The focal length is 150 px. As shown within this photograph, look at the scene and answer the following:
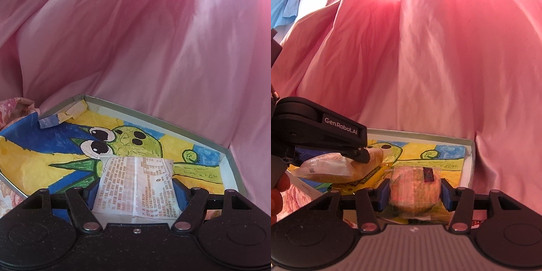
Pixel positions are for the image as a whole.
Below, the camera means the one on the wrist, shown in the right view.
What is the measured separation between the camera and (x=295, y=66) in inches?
13.50

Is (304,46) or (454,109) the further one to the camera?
(304,46)

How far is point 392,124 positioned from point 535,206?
35.9cm

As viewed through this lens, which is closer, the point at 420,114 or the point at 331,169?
the point at 331,169

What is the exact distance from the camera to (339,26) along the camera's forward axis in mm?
308

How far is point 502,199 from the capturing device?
0.072 metres

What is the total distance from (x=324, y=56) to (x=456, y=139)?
1.261 ft

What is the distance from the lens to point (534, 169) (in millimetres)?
216

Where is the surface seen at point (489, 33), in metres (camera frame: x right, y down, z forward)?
(0.203, -0.264, 0.285)

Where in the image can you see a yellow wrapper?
[369,179]

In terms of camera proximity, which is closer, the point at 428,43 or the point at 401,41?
the point at 428,43

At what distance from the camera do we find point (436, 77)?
297 millimetres

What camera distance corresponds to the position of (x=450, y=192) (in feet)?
0.309

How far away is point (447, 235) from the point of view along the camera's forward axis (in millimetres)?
48

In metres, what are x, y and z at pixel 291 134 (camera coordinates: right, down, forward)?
(-0.079, -0.002, 0.085)

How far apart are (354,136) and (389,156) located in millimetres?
203

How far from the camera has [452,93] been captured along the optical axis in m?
0.294

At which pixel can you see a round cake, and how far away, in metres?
[414,187], 0.114 metres

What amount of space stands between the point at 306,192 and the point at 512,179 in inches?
11.79
